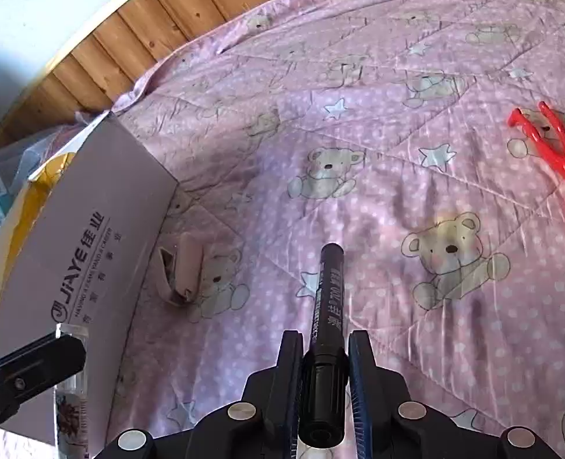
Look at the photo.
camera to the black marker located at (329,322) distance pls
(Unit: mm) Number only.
134
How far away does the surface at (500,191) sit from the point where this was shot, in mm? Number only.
200
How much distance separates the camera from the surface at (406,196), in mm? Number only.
236
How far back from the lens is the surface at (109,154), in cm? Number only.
32.1
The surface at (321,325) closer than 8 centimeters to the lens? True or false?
False.
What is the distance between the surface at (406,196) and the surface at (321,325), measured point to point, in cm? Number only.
13.9
